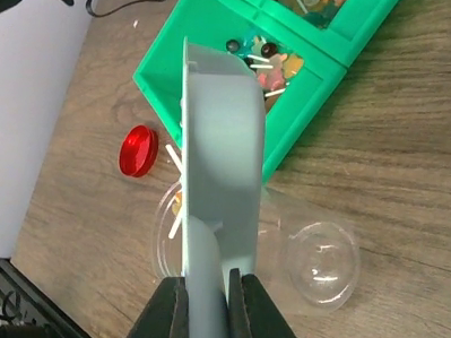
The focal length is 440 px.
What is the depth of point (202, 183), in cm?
12.0
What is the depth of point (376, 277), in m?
0.281
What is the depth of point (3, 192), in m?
0.800
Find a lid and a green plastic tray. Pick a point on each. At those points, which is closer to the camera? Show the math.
Lid: at (139, 149), depth ≈ 54.2 cm
Green plastic tray: at (332, 50), depth ≈ 31.1 cm
Depths: 31.1 < 54.2
Answer: green plastic tray
